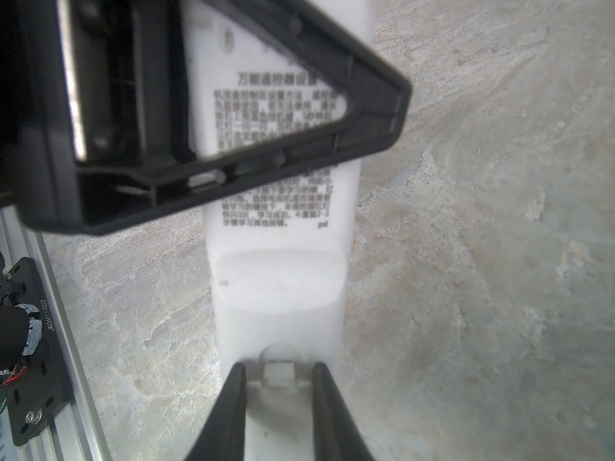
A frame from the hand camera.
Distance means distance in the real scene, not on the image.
Query: Distance, the point at (353, 342) to the point at (459, 413)?
Result: roughly 2.8 inches
Query: Say which is nearer to the lens: the point at (64, 343) or the point at (353, 342).
Result: the point at (353, 342)
Query: Estimate how far the point at (95, 263) lies from the point at (540, 316) in the physical scene.
Result: roughly 16.2 inches
Query: Depth estimate for the point at (393, 439), please.
Result: roughly 6.9 inches
Query: Find the distance between the point at (317, 428) and the camera.
Result: roughly 3.2 inches
Query: Judging by depth only, is the point at (95, 263) nearer to the viewer than the point at (540, 316)?
Result: nope
Query: How far is the point at (459, 413) from where the picture was taken?
Result: roughly 6.9 inches
Query: Could you tell me how far apart the point at (64, 343) and the point at (393, 439) really are?
Result: roughly 13.2 inches
